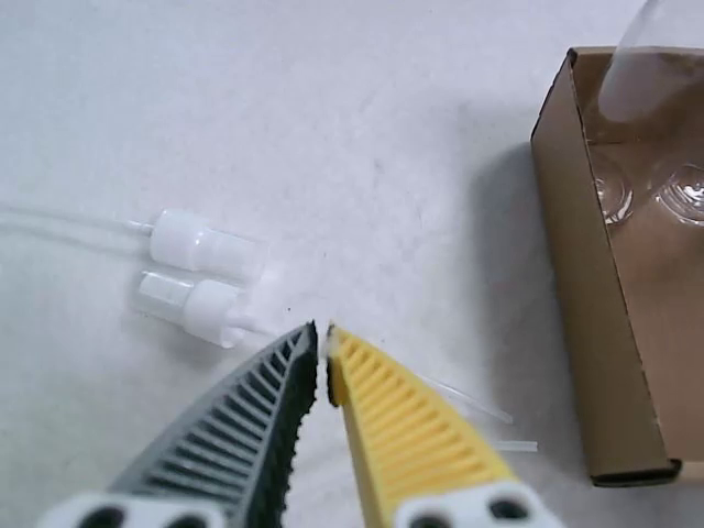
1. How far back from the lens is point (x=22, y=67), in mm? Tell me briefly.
The camera is separated from point (x=22, y=67) by 337 millimetres.
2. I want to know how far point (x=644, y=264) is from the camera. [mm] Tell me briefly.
Point (x=644, y=264) appears at a camera distance of 250 millimetres.
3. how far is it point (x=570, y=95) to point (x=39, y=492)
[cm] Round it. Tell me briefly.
The distance separating point (x=570, y=95) and point (x=39, y=492) is roughly 29 centimetres.
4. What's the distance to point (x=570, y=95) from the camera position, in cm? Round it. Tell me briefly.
The estimated depth of point (x=570, y=95) from the camera is 23 centimetres.
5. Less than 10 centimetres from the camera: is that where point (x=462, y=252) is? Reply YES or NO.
NO
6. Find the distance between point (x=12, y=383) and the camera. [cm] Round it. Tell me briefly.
Point (x=12, y=383) has a depth from the camera of 23 centimetres.
